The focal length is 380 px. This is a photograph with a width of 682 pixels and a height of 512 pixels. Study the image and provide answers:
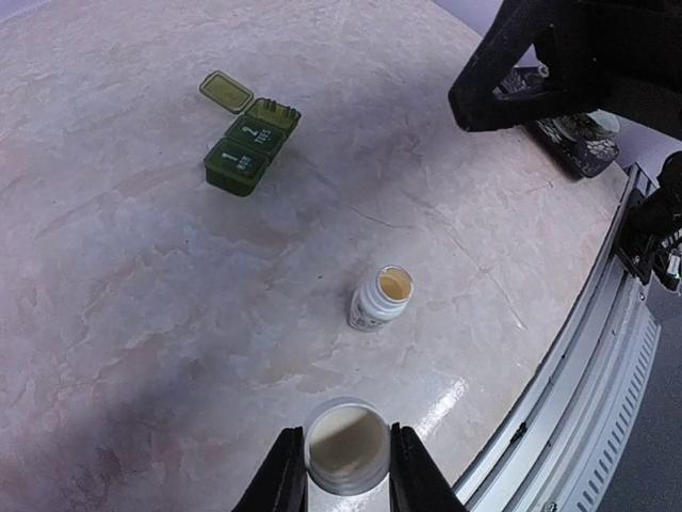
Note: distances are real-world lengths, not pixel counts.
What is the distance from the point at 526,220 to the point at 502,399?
182 millimetres

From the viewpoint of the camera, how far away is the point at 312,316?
233 mm

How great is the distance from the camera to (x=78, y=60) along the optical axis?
0.284m

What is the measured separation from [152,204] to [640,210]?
548 mm

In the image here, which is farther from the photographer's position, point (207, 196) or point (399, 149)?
point (399, 149)

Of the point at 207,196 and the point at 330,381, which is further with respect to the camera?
the point at 207,196

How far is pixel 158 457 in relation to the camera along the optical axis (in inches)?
6.58

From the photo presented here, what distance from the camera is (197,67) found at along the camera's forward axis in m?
0.317

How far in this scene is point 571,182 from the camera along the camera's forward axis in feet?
1.334

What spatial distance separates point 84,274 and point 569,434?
1.208 ft

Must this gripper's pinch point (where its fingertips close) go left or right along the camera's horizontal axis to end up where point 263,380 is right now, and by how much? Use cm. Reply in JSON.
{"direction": "left", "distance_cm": 4.6}

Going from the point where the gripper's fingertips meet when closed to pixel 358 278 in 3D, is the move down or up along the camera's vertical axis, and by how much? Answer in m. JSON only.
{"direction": "up", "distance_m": 0.036}

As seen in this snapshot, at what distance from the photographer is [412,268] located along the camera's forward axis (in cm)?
27.2

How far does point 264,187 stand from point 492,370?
0.214m

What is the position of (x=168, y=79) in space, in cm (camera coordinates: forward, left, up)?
(29.9, 16.1, 16.5)

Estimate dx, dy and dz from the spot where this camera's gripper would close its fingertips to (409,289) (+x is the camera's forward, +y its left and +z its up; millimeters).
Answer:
(111, -36, 33)

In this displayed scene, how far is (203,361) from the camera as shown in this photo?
0.659 feet

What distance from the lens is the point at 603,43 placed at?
0.107 metres

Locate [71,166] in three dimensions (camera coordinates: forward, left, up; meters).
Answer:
(0.230, 0.206, 0.068)

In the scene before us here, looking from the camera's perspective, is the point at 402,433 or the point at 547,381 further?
the point at 547,381

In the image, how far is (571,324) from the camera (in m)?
0.293

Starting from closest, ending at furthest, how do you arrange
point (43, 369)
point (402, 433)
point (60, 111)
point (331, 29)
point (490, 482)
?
1. point (402, 433)
2. point (43, 369)
3. point (490, 482)
4. point (60, 111)
5. point (331, 29)

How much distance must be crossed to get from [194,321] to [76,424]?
0.316 ft

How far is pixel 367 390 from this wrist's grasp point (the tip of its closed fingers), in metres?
0.130

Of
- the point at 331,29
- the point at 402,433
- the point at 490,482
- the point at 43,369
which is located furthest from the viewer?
the point at 331,29

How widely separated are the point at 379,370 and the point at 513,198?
230 mm

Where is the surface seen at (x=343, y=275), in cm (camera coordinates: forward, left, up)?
(25.3, -0.1, -1.3)
